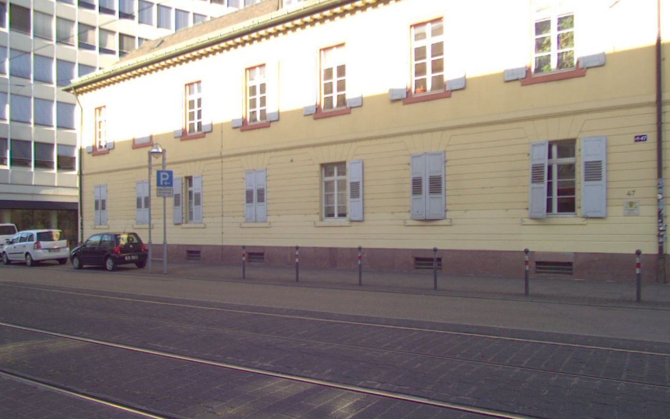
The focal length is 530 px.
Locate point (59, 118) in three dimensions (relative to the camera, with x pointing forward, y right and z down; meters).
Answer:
(39.17, -21.31, -6.87)

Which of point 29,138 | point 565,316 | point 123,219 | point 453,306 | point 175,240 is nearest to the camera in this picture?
point 565,316

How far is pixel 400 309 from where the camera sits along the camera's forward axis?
398 inches

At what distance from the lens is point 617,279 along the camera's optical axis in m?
14.5

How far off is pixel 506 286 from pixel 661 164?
4563 millimetres

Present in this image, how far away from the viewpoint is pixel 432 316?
9.18 m

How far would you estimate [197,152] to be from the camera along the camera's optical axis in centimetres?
2254

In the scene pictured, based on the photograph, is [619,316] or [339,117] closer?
[619,316]

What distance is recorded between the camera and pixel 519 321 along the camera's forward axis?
29.1 ft

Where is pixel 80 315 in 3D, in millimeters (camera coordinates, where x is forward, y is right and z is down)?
(8593, -4326, 1756)

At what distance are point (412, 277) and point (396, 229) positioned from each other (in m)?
1.90

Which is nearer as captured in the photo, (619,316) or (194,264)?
(619,316)

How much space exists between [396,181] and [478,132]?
2834 millimetres

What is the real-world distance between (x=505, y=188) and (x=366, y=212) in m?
4.42

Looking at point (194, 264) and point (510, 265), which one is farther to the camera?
point (194, 264)

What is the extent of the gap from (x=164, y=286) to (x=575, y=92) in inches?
481

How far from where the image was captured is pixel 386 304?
10805 millimetres

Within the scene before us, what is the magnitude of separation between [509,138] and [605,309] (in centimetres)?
637

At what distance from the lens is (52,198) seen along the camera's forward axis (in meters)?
38.4

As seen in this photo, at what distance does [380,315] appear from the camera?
945 centimetres

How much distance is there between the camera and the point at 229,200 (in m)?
21.5

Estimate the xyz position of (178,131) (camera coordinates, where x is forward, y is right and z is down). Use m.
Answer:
(23.14, -6.95, -3.36)

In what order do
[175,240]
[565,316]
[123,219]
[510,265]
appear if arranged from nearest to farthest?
[565,316]
[510,265]
[175,240]
[123,219]
